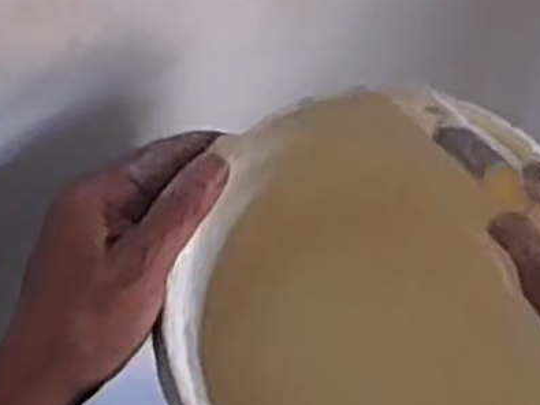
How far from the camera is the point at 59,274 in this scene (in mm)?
463

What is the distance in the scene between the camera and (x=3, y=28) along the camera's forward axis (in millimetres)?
426

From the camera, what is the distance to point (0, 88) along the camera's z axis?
0.457 meters

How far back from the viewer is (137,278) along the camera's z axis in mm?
465

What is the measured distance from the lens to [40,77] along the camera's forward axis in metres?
0.468

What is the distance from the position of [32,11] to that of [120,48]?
73 millimetres

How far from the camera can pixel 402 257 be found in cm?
61.3

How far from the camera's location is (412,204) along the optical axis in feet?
2.005

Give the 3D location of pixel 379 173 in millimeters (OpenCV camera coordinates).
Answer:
(66, -18, 617)

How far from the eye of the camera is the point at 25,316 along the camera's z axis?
1.539 ft

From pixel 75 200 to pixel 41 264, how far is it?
0.032 m

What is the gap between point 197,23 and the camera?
21.17 inches

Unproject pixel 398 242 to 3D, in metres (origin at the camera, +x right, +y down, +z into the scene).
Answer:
(0.077, 0.024, 0.615)

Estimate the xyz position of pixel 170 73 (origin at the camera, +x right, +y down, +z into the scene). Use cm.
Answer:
(-5.2, -6.9, 55.8)

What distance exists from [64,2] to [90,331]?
14.1cm

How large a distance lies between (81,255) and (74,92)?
85mm
